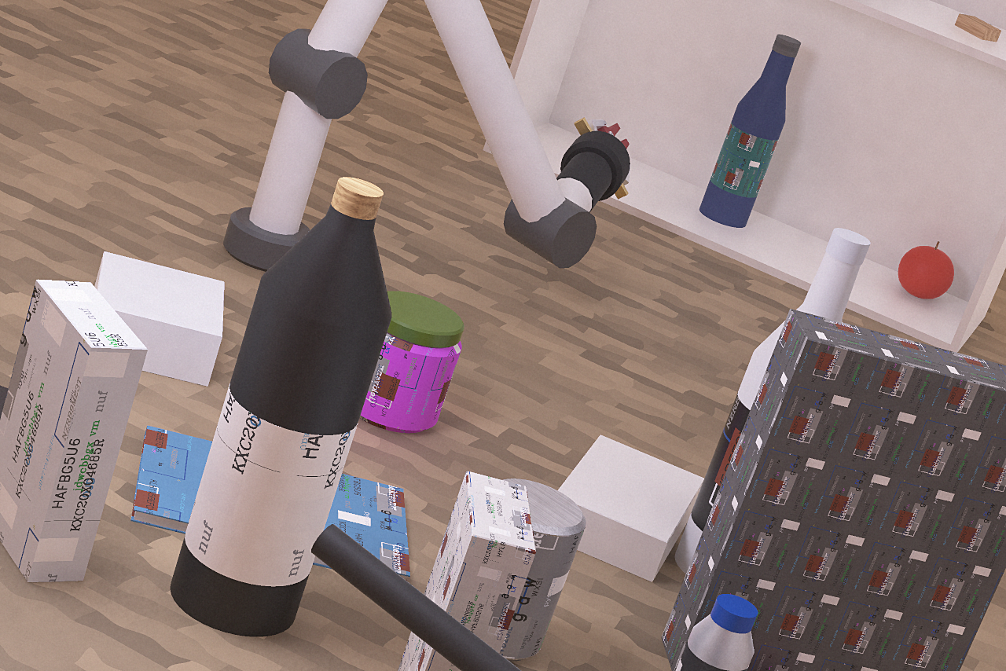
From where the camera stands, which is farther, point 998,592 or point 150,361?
point 998,592

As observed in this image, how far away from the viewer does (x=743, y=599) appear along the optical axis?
1552 mm

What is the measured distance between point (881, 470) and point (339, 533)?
430 millimetres

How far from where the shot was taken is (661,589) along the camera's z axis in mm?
1745

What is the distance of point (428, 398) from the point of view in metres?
1.85

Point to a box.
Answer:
[630, 506]

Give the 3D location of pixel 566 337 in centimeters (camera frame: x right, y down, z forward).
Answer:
(6.2, 0.2, 218.7)

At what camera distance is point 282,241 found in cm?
208.7

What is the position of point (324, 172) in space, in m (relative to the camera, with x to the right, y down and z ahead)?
(-0.193, -0.177, 2.417)

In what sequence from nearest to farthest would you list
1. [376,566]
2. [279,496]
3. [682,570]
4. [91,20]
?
[376,566] → [279,496] → [682,570] → [91,20]

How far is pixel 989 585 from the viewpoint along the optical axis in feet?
5.31

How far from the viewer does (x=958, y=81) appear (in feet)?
8.66

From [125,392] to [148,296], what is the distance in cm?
41.2

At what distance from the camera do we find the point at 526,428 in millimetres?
1952

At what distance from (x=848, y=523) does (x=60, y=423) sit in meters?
0.56

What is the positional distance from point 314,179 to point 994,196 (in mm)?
831

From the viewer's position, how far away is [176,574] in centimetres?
150.2

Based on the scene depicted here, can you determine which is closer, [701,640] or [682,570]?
[701,640]
